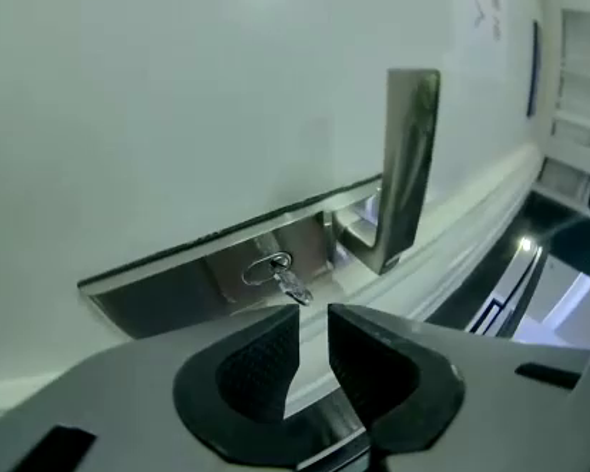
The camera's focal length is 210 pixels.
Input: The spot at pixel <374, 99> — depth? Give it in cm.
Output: 13.2
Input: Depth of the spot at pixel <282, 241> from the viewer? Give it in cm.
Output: 14.7
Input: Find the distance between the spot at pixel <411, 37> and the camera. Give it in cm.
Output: 11.3
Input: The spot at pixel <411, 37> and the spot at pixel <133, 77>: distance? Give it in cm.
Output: 19.5
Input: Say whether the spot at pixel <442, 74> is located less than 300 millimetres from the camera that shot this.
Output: yes
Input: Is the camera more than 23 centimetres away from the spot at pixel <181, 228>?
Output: no
